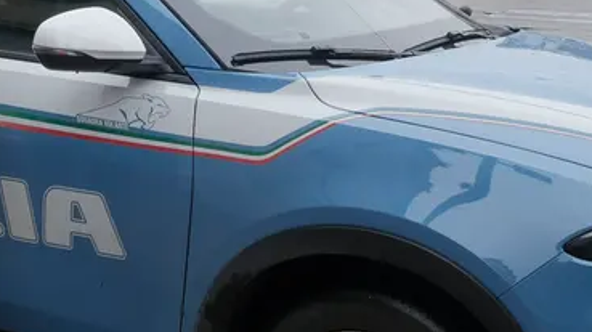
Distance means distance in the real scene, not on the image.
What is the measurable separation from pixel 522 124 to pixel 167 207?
0.84 metres

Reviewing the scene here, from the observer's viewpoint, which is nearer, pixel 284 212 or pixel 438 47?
pixel 284 212

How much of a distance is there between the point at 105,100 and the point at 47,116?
0.55 ft

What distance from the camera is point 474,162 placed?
3.44 metres

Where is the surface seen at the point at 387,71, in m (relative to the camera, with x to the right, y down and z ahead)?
(0.22, -0.23, 3.93)

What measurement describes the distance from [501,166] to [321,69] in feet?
2.25

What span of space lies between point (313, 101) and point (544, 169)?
601mm

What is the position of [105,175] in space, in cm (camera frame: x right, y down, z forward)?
(-45, 2, 390)

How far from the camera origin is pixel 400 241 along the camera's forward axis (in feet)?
11.3

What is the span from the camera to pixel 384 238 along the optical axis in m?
3.45

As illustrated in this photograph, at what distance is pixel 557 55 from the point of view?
4.34m

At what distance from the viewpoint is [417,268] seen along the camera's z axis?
342 cm

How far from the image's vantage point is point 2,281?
4.12m

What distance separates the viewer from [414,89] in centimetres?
375

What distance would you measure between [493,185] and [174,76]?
888mm

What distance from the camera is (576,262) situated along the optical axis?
129 inches

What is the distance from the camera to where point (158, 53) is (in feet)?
12.9

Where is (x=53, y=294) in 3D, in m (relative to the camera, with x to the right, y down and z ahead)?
(-0.59, 0.31, 4.03)

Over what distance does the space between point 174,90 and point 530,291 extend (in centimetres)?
103
